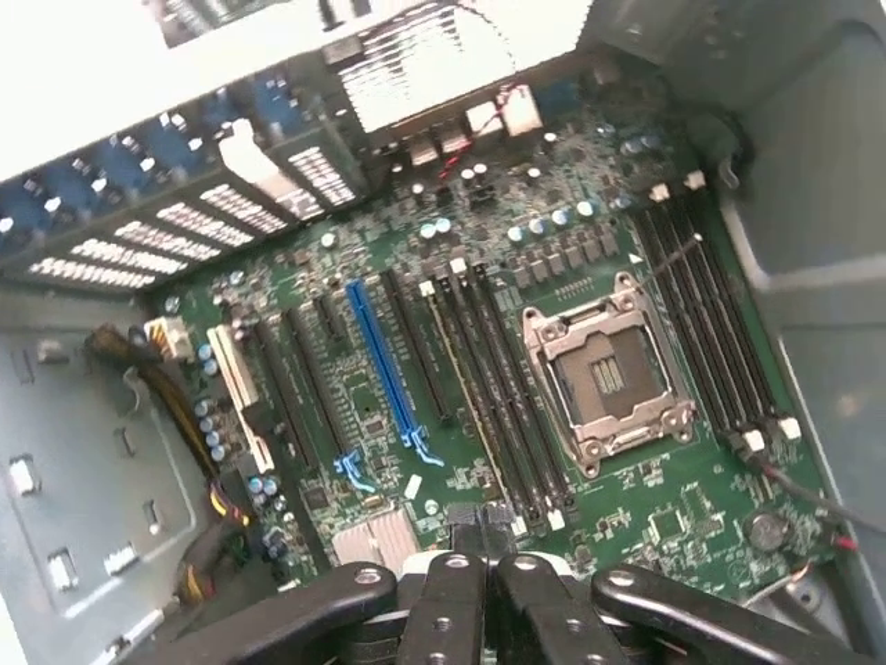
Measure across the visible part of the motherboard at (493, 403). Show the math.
Physical span ~ 30.4 cm
Opposite edges: (252, 502), (750, 300)
Apparent span = sqrt((750 - 252)**2 + (502 - 300)**2) = 537 px
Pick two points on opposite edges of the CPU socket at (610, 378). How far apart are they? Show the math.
Physical span ~ 8.3 cm
Opposite edges: (581, 306), (637, 445)
Apparent span = sqrt((637 - 581)**2 + (445 - 306)**2) = 150 px
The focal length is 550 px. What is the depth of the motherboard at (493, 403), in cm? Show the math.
Depth = focal length * physical span / apparent span = 550 * 30.4 / 537 = 31.1 cm
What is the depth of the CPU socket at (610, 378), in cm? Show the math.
Depth = focal length * physical span / apparent span = 550 * 8.3 / 150 = 30.4 cm
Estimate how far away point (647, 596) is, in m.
0.092
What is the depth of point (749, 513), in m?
0.305
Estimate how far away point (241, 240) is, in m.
0.300
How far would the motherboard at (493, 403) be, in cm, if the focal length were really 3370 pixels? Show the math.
Depth = focal length * physical span / apparent span = 3370 * 30.4 / 537 = 190.8 cm
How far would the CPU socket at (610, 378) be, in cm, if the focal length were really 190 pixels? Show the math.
Depth = focal length * physical span / apparent span = 190 * 8.3 / 150 = 10.5 cm
